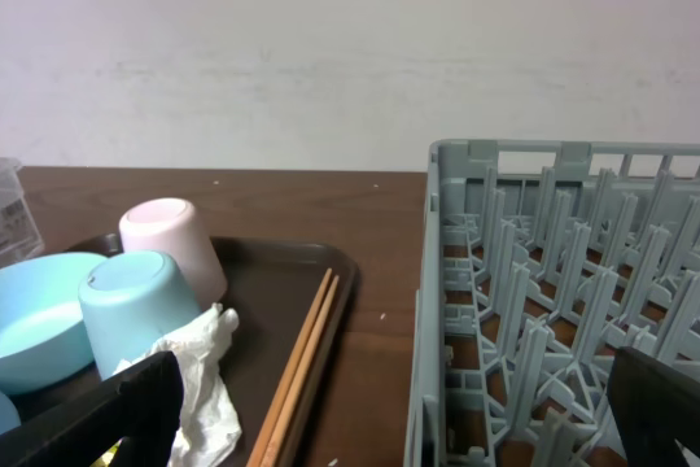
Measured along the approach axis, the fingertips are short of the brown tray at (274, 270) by 28.1 centimetres.
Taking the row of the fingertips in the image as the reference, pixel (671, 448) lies below it.
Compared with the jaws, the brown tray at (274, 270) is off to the left.
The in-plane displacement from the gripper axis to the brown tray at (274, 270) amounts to 11.9 centimetres to the left and 13.1 centimetres down.
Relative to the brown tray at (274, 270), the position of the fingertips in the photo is lower.
